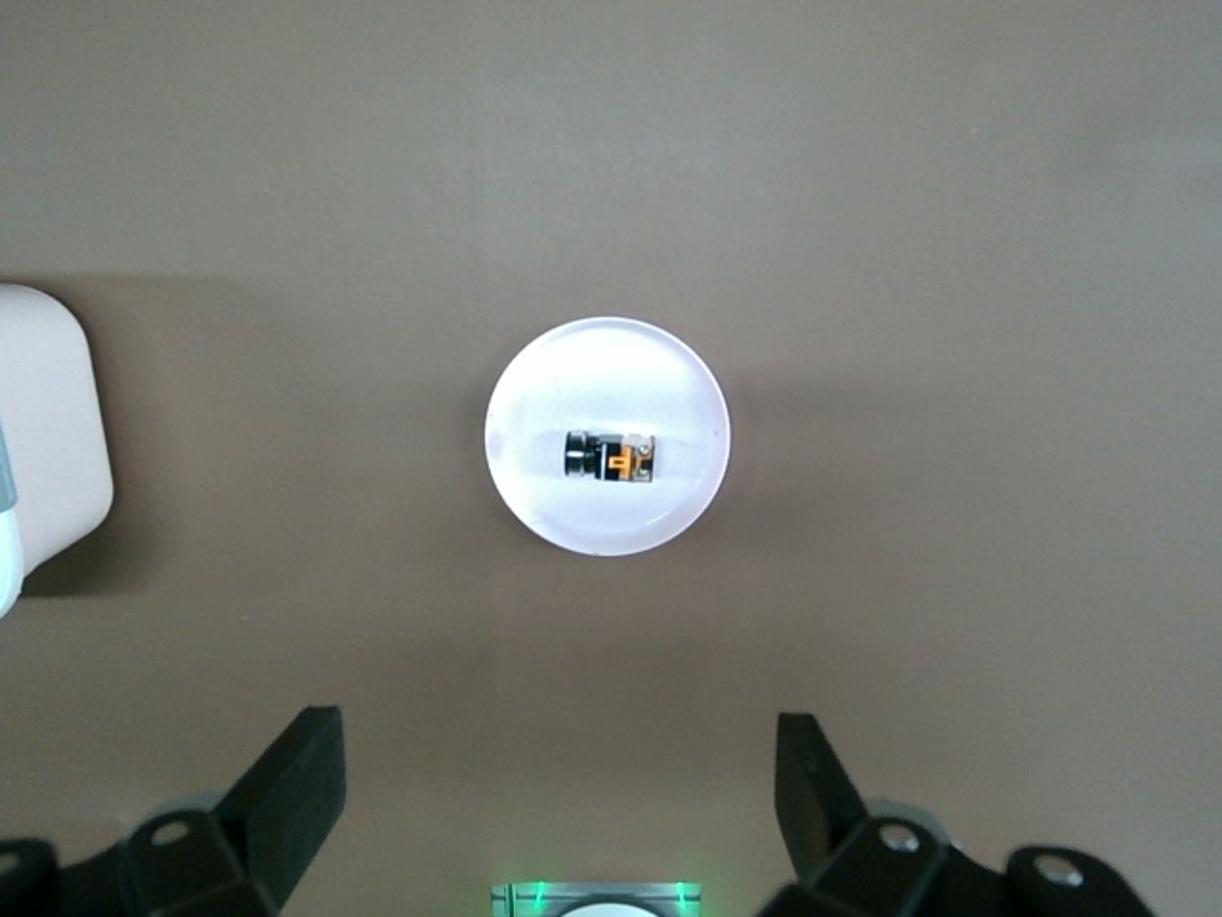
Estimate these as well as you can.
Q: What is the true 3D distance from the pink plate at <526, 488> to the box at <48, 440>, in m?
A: Roughly 0.326 m.
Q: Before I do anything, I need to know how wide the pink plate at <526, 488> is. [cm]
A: 18.6 cm or so.
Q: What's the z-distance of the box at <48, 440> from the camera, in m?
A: Somewhere near 0.492 m.
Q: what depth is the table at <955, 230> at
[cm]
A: I'd say 53.5 cm.
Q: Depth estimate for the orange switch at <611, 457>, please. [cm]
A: It's about 54.6 cm away.
